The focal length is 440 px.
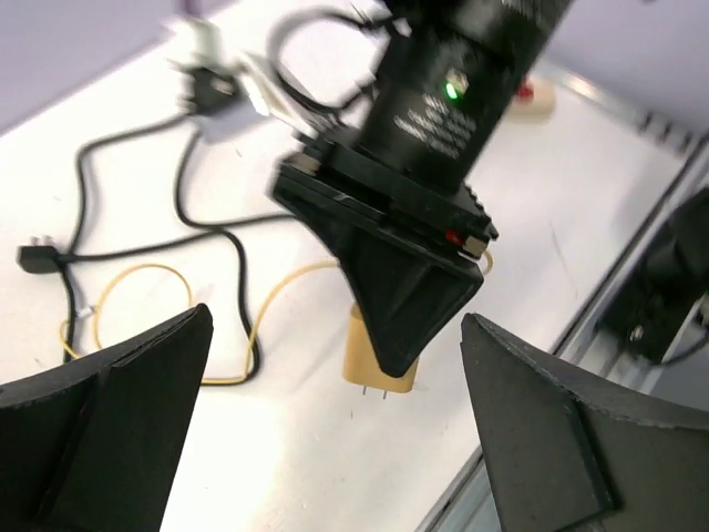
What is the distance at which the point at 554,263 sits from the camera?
50.7 cm

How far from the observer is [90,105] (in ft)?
1.98

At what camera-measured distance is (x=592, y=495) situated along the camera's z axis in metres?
0.07

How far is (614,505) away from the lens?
66mm

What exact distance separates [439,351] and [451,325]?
0.03 m

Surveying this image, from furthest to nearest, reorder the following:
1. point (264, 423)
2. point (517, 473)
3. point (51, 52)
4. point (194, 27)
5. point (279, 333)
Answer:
point (51, 52)
point (279, 333)
point (264, 423)
point (194, 27)
point (517, 473)

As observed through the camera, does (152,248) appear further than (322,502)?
Yes

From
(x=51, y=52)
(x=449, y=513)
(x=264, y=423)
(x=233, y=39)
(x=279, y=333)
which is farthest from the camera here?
(x=233, y=39)

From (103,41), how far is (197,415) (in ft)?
1.74

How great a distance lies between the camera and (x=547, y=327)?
0.47 metres

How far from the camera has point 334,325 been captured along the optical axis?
18.46 inches

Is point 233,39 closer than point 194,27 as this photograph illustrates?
No

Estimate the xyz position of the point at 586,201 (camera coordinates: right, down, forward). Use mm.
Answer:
(297, -86, 547)

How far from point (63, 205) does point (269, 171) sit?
25.6 centimetres

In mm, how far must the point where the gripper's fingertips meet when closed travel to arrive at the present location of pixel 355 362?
106

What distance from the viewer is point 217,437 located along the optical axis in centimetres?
41.7

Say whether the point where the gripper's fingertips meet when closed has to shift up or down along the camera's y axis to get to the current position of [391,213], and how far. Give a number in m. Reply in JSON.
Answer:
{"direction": "up", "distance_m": 0.042}

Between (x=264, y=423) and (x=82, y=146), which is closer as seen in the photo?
(x=264, y=423)

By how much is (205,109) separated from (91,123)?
0.51 metres

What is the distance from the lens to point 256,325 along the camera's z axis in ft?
1.53

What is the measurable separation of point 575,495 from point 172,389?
0.10 metres

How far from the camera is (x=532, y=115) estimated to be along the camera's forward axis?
599mm

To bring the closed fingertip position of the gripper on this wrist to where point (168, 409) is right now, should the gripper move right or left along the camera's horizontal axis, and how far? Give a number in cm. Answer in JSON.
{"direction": "left", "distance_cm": 4.3}

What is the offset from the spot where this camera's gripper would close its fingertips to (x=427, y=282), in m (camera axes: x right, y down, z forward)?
(0.040, -0.012, 0.051)

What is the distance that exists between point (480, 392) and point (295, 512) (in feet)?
1.09

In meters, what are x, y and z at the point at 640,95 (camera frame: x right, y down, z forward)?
(0.432, -0.259, 0.643)

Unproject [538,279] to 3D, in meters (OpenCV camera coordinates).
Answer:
(0.214, 0.013, 0.497)
